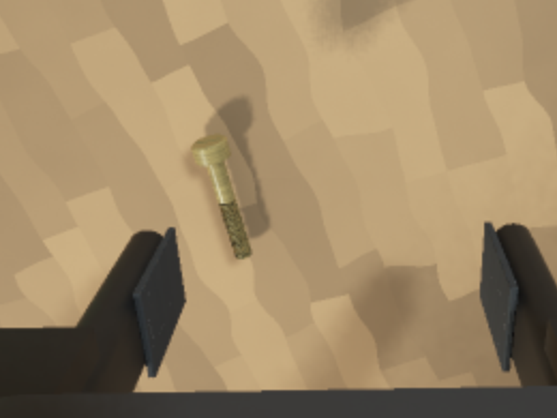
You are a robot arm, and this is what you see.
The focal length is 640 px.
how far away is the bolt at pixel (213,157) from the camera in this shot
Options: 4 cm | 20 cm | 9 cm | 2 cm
20 cm
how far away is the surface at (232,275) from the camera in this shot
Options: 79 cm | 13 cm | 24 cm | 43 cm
24 cm
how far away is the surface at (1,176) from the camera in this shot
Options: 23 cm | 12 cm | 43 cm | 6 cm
23 cm
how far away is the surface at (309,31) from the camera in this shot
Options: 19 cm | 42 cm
19 cm
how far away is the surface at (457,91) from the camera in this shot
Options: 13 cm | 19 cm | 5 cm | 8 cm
19 cm
